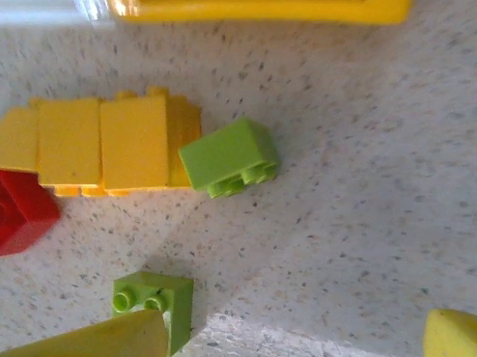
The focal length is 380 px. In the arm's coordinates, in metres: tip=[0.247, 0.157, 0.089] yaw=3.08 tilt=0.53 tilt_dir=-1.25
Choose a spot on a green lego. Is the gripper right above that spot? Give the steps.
Green lego: pixel (229, 156)
Where the gripper would land: (330, 270)
Offset right in the image ≈ -0.035 m
Offset up in the image ≈ 0.049 m
Image right, in the arm's axes = (cos(yaw), sin(yaw)) = (cos(3.08), sin(3.08)) = (-0.998, 0.062)
Image up, in the arm's axes = (-sin(yaw), cos(yaw)) = (-0.062, -0.998)
Move = offset right × image right + offset up × image up = -0.035 × (-0.998, 0.062) + 0.049 × (-0.062, -0.998) = (0.032, -0.051) m
New position = tip + move = (0.247, 0.157) + (0.032, -0.051) = (0.279, 0.106) m
Length of the move = √(0.032² + (-0.051)²) = 0.060 m
Lined up (within 0.02 m)? 0.060 ≥ 0.02, so no
